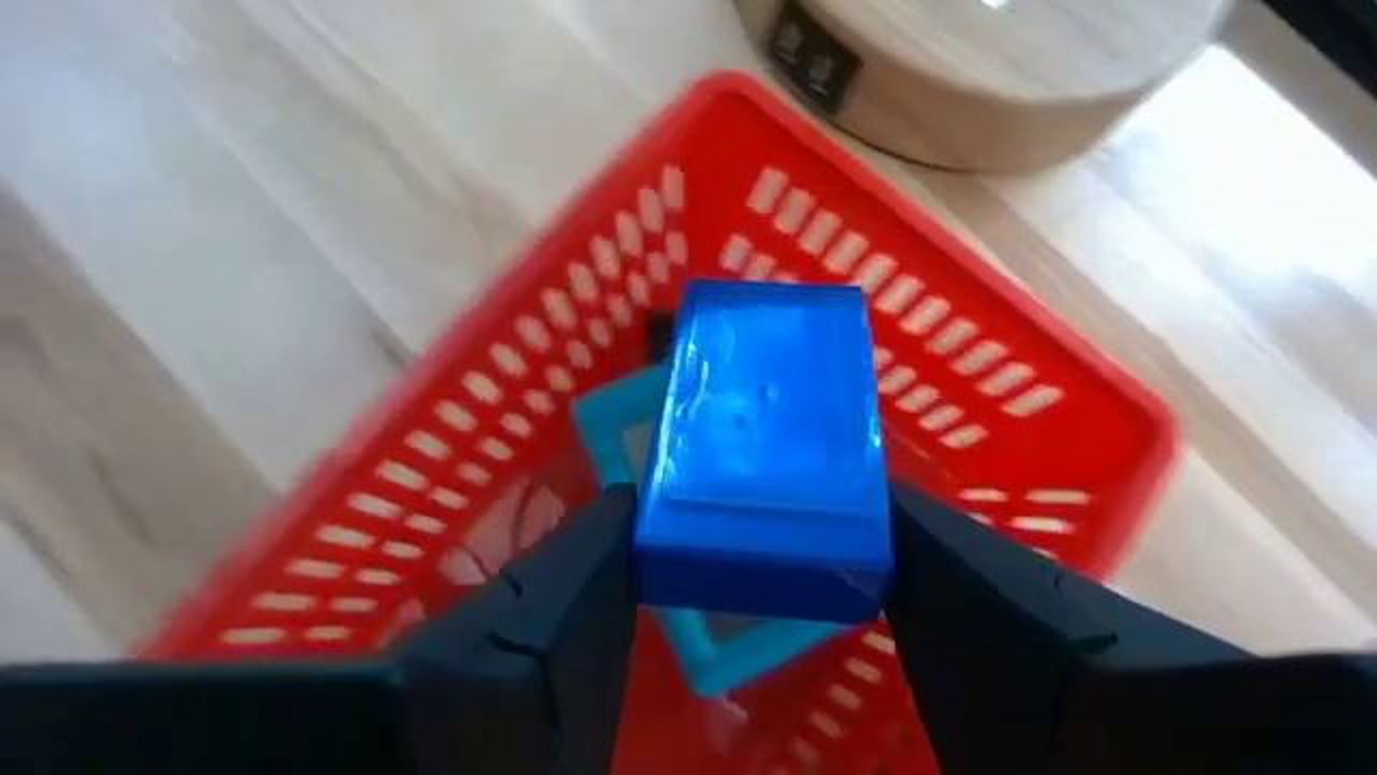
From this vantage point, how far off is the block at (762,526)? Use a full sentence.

Measured from the camera, the block at (762,526) is 9.2 cm away.

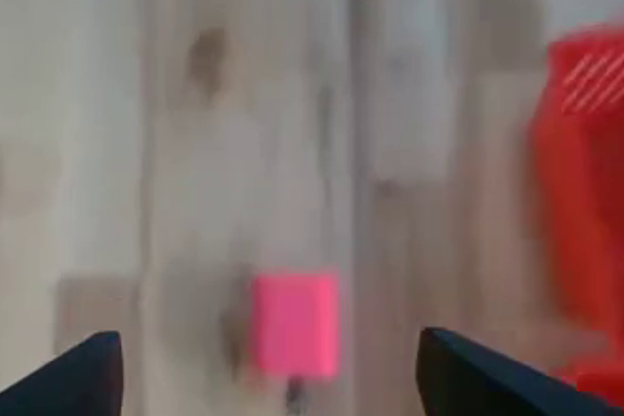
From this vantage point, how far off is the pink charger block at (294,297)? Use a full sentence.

Measured from the camera, the pink charger block at (294,297) is 23.0 cm away.

